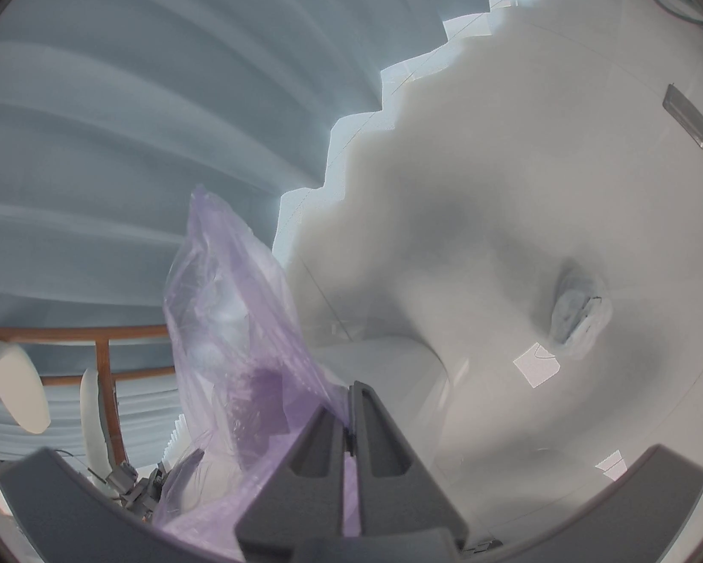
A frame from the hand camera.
<question>distance camera the point at column 261, row 227
Measure in meters. Digits only.</question>
<answer>0.463</answer>
<question>distance camera the point at column 178, row 230
Measure in meters. Digits only.</question>
<answer>0.327</answer>
<question>distance camera the point at column 176, row 429
Measure in meters. Digits only.</question>
<answer>1.046</answer>
<question>distance camera the point at column 432, row 251
Measure in meters. Digits only.</question>
<answer>0.335</answer>
<question>distance camera the point at column 265, row 221
Measure in meters. Digits only.</question>
<answer>0.470</answer>
<question>distance camera the point at column 354, row 133
Measure in meters. Digits only.</question>
<answer>0.431</answer>
<question>How far does the point at column 436, row 223 lie from the point of view of this shot? Measure in meters. Digits only.</question>
<answer>0.332</answer>
